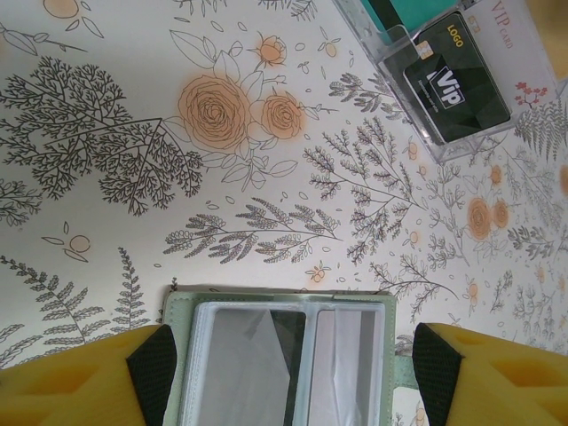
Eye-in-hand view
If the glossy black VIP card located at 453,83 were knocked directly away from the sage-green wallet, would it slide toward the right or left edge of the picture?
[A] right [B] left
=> [A] right
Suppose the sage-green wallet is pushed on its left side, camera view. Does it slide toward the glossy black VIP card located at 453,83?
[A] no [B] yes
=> [B] yes
